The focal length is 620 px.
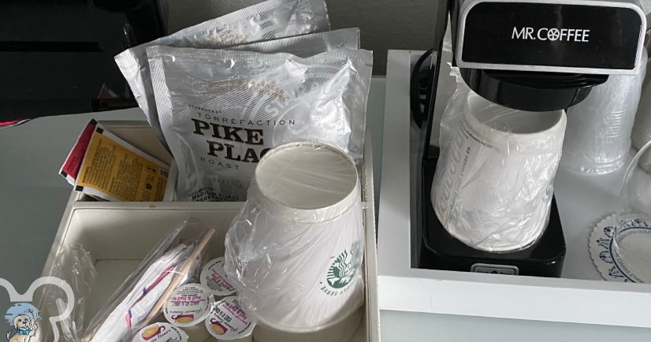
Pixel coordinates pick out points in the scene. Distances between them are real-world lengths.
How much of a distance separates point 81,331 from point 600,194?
558 mm

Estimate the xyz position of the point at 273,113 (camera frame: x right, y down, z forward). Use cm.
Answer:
(-5, -5, 60)

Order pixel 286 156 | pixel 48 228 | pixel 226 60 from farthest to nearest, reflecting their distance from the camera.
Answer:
pixel 48 228 → pixel 226 60 → pixel 286 156

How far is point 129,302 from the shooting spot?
1.71 ft

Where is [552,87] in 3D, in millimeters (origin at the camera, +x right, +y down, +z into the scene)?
(170, -62, 460)

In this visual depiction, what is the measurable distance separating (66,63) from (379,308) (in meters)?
0.42

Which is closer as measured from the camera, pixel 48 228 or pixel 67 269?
pixel 67 269

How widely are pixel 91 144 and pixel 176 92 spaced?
0.11m

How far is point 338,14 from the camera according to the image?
87cm

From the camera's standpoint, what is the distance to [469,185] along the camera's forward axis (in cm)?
55

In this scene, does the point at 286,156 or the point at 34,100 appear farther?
the point at 34,100

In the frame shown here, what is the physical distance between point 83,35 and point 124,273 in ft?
0.80

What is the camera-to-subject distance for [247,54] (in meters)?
0.58

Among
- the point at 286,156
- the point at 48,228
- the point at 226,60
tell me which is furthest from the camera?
the point at 48,228

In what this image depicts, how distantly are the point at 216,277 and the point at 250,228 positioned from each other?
0.11 meters

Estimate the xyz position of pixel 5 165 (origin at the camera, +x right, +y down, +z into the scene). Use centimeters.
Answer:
(-39, -1, 77)

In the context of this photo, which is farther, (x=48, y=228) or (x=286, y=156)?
(x=48, y=228)

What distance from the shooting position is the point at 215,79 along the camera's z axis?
0.59 m

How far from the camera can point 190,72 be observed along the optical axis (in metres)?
0.60

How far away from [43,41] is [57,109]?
0.30 ft

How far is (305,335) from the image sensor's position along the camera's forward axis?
52 cm

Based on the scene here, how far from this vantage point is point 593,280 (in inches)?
21.7

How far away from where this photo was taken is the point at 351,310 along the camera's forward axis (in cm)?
52
